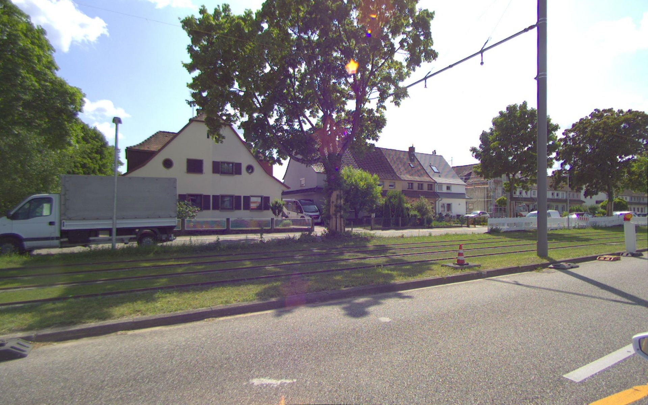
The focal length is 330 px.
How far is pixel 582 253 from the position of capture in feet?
36.1

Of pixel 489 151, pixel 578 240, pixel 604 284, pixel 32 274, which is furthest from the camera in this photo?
pixel 489 151

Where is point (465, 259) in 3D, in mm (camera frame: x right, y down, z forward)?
(4166, 1554, 9955)

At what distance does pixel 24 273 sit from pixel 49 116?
6347mm

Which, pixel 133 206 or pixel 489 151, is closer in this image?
pixel 133 206

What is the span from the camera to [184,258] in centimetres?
1052

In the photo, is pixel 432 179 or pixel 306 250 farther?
pixel 432 179

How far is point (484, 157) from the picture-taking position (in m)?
25.9

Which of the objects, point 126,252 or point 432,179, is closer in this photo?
point 126,252

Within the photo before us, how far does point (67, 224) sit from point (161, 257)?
168 inches

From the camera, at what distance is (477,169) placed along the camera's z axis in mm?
27544

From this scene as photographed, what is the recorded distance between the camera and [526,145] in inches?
970

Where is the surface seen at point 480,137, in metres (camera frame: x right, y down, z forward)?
(12.43, -5.24, 26.84)

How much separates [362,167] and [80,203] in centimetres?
3375

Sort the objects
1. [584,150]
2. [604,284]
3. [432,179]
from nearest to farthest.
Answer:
[604,284] < [584,150] < [432,179]

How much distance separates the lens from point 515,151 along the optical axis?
25794 mm

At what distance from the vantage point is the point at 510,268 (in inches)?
349

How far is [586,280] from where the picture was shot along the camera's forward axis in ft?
23.8

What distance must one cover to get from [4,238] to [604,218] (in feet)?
148

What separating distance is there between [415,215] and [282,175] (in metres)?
19.9

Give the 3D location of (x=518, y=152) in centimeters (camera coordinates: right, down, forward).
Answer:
(1403, -372, 2428)

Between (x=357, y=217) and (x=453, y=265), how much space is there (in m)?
31.8

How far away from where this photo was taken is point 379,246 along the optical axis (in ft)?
45.0
